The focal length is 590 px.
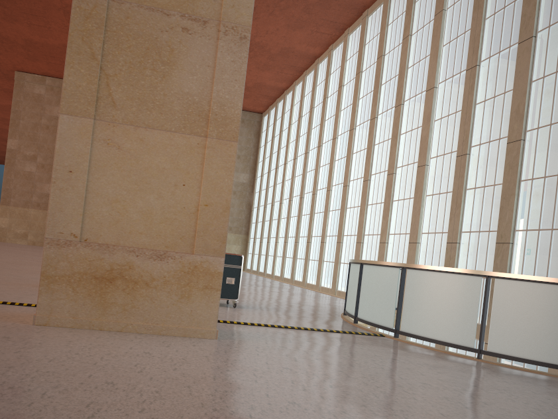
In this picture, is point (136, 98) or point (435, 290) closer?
point (136, 98)

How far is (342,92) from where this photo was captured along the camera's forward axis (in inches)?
1563

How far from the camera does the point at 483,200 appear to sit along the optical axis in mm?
21785

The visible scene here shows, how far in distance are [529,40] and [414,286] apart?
11.7m

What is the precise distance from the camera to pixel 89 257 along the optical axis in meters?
9.83

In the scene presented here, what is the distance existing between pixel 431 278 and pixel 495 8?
48.0ft

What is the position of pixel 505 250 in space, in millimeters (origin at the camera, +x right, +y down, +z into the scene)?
(7678, 1405, 19798)

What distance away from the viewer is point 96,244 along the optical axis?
32.4ft

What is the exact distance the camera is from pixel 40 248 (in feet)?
175

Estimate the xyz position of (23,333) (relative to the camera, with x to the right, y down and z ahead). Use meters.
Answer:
(-3.84, 1.85, 8.69)

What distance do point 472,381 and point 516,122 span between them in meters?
13.8

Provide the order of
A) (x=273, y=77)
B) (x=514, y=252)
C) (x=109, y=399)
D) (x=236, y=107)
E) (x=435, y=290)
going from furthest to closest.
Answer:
(x=273, y=77) → (x=514, y=252) → (x=435, y=290) → (x=236, y=107) → (x=109, y=399)

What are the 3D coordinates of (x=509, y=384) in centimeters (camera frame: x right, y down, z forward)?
(361, 273, 899)

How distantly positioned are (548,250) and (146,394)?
15476 millimetres

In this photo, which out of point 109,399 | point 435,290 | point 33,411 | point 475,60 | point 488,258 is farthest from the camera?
point 475,60

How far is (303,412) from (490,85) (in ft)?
64.3

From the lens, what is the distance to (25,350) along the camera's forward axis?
7.46 m

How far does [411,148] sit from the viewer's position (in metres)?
28.4

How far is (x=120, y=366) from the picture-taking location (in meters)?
7.15

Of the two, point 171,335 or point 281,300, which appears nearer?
point 171,335

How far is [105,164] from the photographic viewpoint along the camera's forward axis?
1001cm

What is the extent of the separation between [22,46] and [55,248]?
4858 cm

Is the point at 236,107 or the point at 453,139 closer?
the point at 236,107
